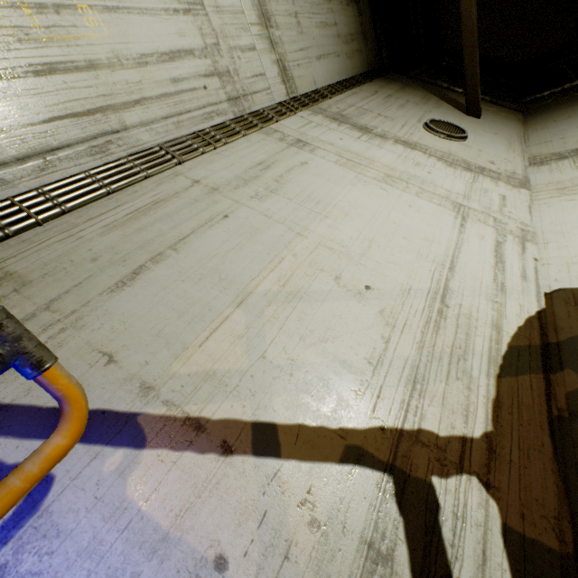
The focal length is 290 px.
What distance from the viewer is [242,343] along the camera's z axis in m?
1.79

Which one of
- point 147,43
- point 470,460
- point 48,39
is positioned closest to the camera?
point 470,460

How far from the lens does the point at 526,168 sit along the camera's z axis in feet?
15.8

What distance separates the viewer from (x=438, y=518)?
1.35 metres

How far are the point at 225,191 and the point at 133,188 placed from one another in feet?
2.74

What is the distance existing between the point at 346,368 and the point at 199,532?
107 centimetres

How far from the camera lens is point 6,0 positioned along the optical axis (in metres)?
2.22

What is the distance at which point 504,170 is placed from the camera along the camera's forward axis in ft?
15.0

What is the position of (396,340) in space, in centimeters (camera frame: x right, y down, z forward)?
(75, 36, 200)

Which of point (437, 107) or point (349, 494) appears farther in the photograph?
point (437, 107)

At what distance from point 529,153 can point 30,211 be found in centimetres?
734

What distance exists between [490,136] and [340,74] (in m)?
3.48

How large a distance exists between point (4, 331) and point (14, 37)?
285 cm

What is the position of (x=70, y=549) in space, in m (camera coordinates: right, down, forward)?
(-0.82, 0.98, 1.09)

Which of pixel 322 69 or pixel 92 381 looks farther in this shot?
pixel 322 69

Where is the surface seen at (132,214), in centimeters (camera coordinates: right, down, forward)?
(-132, -63, 243)

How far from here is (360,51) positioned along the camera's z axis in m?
7.45

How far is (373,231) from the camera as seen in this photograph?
2.84 meters

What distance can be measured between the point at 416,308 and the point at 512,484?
115 centimetres

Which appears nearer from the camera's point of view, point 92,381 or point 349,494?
point 349,494

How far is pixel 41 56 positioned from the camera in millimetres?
2379

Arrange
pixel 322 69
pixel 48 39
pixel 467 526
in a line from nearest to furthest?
1. pixel 467 526
2. pixel 48 39
3. pixel 322 69

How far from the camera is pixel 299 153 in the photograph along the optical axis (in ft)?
12.4
